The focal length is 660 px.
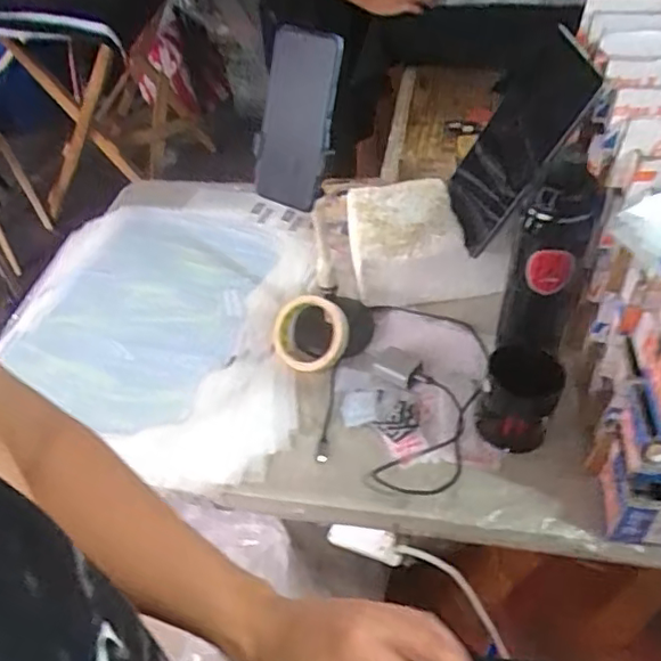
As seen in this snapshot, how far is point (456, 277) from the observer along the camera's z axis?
89.3 cm

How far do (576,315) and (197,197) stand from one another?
2.215ft

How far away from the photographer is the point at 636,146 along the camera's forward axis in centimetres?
62.6

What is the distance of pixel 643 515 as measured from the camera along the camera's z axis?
60.9 centimetres

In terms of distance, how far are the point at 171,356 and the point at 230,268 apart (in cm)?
19.3

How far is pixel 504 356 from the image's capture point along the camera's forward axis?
0.712 meters

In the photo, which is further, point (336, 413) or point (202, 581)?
point (336, 413)

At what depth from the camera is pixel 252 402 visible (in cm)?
81.0

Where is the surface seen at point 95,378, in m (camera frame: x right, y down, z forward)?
(-0.299, 0.062, 0.834)

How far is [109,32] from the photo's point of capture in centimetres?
172.9

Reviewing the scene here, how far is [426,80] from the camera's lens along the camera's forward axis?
169.9cm

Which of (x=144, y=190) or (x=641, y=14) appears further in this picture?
(x=144, y=190)

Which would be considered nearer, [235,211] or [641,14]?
[641,14]

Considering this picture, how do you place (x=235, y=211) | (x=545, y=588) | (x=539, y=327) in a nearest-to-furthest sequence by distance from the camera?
(x=539, y=327) → (x=235, y=211) → (x=545, y=588)

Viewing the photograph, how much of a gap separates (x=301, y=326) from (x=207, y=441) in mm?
203

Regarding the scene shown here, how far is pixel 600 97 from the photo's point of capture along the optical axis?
70.7 centimetres

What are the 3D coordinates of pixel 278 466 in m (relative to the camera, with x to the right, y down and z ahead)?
(-0.060, 0.158, 0.760)

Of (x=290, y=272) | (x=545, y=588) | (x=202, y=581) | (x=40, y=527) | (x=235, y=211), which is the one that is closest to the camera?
(x=40, y=527)

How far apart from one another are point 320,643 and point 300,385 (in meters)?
0.441

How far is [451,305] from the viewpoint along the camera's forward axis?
92.4cm

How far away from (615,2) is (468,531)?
0.626 metres

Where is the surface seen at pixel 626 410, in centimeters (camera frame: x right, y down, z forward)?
(28.5, 7.7, 63.1)

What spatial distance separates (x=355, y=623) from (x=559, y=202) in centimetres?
45.7
